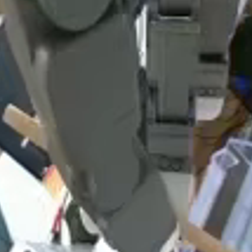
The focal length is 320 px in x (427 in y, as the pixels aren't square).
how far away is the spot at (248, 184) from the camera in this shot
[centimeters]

29.5 centimeters.

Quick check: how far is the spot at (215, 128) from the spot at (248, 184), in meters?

1.505 meters.

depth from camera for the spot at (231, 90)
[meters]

1.168 meters.

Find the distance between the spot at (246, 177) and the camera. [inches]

11.5 inches.

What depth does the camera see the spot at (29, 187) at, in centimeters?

205.6 centimeters.

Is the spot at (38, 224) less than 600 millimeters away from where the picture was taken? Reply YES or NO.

NO.

